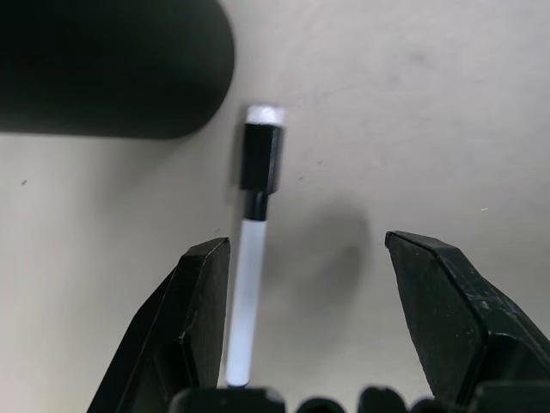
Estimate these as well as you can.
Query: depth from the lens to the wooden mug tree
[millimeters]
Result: not in frame
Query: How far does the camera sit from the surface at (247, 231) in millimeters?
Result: 124
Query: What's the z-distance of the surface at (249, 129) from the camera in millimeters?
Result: 116
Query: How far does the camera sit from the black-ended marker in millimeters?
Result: 127
